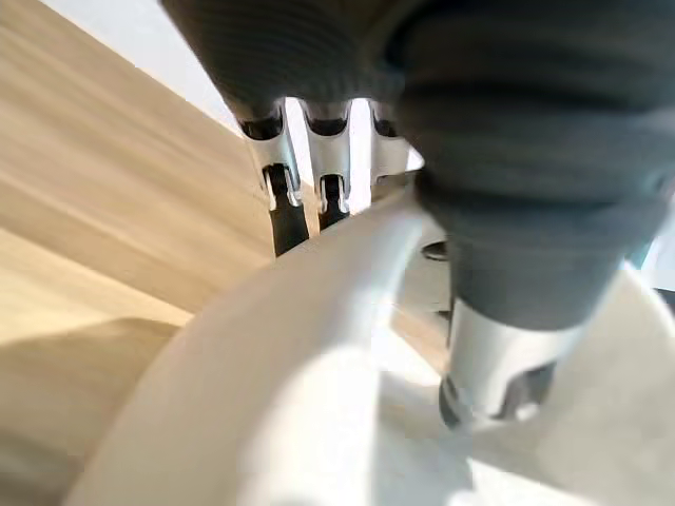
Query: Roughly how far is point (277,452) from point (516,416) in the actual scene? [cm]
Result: ~5.6 centimetres
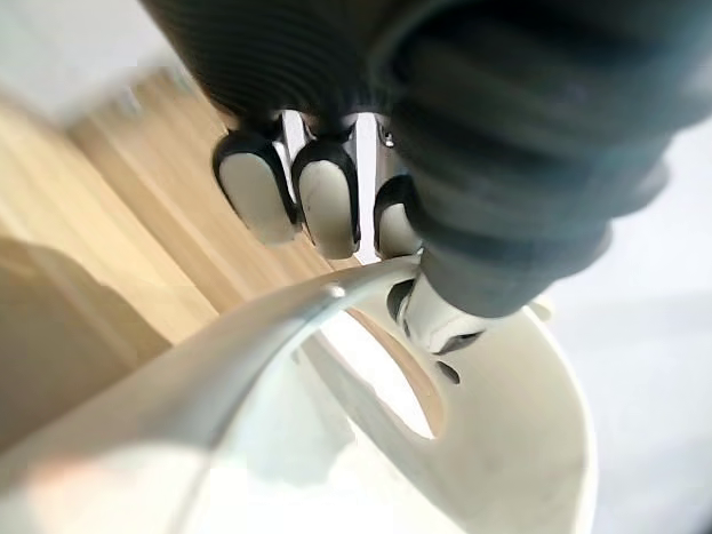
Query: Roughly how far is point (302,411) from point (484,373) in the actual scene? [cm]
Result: ~7.2 centimetres
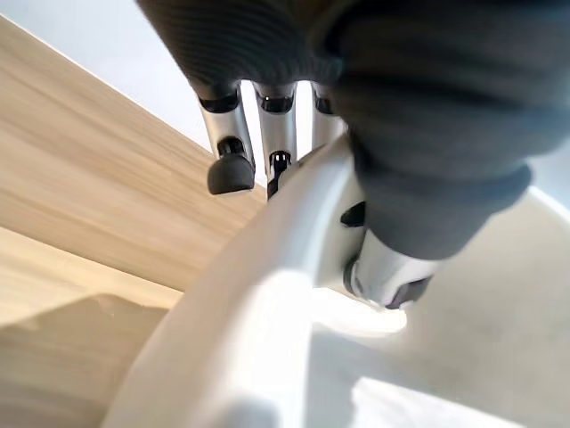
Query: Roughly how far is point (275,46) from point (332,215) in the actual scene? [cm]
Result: ~4.3 centimetres
